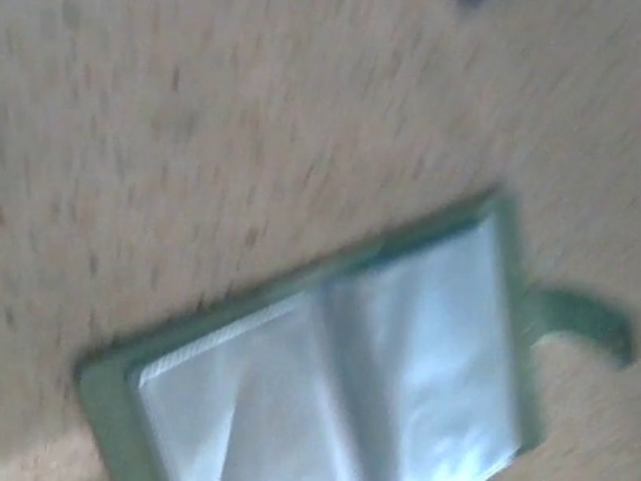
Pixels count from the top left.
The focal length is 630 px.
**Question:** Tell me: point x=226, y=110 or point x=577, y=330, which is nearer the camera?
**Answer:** point x=226, y=110

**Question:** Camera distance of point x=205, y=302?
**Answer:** 17.8 cm

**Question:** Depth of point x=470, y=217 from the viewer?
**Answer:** 22.7 cm

